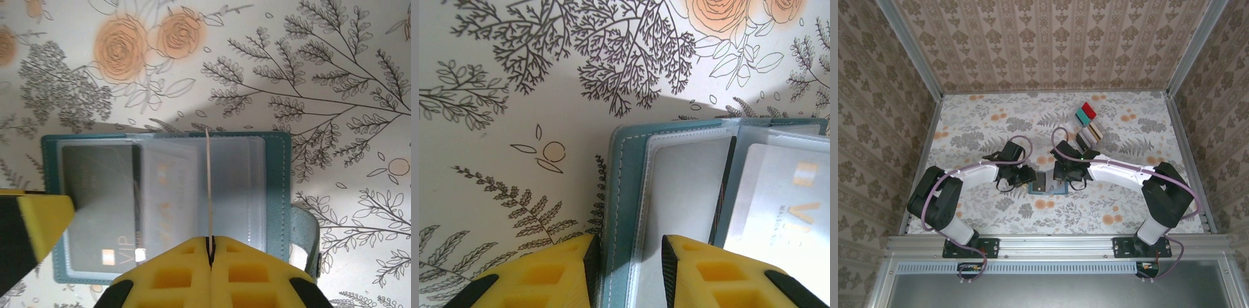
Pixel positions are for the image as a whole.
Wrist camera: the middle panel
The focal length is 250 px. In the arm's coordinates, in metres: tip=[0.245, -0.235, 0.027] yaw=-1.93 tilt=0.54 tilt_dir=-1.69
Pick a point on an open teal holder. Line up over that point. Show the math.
Open teal holder: pixel (615, 212)
Spot straight below the gripper: (631, 246)
Offset right in the image ≈ -0.008 m
Offset up in the image ≈ 0.019 m
Image right, in the arm's axes = (cos(yaw), sin(yaw)) = (cos(-1.93), sin(-1.93)) = (-0.352, -0.936)
Image up, in the arm's axes = (-sin(yaw), cos(yaw)) = (0.936, -0.352)
Move = offset right × image right + offset up × image up = -0.008 × (-0.352, -0.936) + 0.019 × (0.936, -0.352) = (0.021, 0.001) m
Goal = tip + move = (0.245, -0.235) + (0.021, 0.001) = (0.266, -0.234) m
Distance to move = √(0.021² + 0.001²) = 0.021 m
Already lined up (within 0.02 m)? 0.021 ≥ 0.02, so no
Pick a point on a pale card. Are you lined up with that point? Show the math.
Pale card: pixel (779, 212)
Spot straight below the gripper: (631, 246)
Offset right in the image ≈ 0.073 m
Offset up in the image ≈ -0.003 m
Image right, in the arm's axes = (cos(yaw), sin(yaw)) = (cos(-1.93), sin(-1.93)) = (-0.352, -0.936)
Image up, in the arm's axes = (-sin(yaw), cos(yaw)) = (0.936, -0.352)
Move = offset right × image right + offset up × image up = 0.073 × (-0.352, -0.936) + (-0.003) × (0.936, -0.352) = (-0.029, -0.067) m
Goal = tip + move = (0.245, -0.235) + (-0.029, -0.067) = (0.216, -0.302) m
Distance to move = √((-0.029)² + (-0.067)²) = 0.073 m
Lined up (within 0.02 m)? 0.073 ≥ 0.02, so no
